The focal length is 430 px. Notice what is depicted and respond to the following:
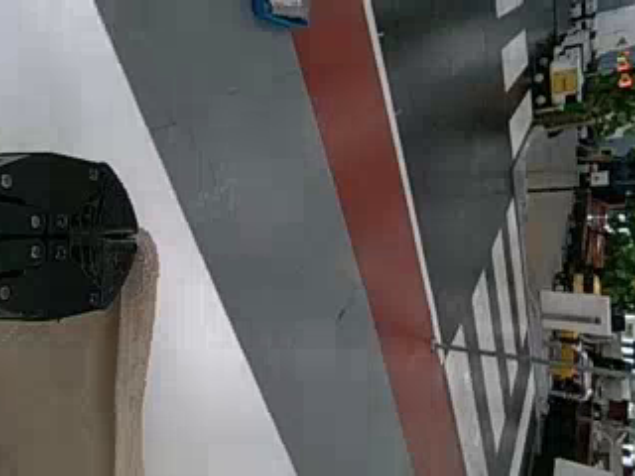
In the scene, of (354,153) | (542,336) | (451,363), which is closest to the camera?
(354,153)

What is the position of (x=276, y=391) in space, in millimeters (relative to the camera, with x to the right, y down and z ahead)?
(-186, 689, 1918)

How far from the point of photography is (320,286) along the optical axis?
220.9 centimetres

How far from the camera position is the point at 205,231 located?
5.203 feet

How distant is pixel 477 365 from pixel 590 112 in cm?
553.0

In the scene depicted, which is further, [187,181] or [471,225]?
[471,225]

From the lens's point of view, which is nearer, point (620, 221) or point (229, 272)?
point (229, 272)

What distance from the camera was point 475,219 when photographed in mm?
4585

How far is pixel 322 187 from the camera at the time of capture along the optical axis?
2.228 meters

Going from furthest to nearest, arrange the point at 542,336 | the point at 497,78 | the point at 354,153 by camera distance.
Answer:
the point at 542,336 → the point at 497,78 → the point at 354,153

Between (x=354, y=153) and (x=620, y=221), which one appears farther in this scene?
(x=620, y=221)

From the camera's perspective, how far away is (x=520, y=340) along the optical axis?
21.083ft

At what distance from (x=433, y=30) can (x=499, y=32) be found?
2598 millimetres

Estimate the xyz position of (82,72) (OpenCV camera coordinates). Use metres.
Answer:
(-0.223, -0.157, 0.386)

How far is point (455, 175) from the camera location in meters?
4.070

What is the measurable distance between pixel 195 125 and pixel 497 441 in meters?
5.309

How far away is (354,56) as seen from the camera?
2.530 metres

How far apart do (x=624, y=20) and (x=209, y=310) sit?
44.037 ft

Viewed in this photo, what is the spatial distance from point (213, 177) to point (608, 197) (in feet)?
38.736

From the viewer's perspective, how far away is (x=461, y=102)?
4251 millimetres

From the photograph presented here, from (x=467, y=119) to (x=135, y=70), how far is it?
12.295 feet

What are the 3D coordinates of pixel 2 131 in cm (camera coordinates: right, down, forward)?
(-26.0, -8.8, 33.1)

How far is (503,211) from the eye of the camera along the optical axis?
18.556 feet
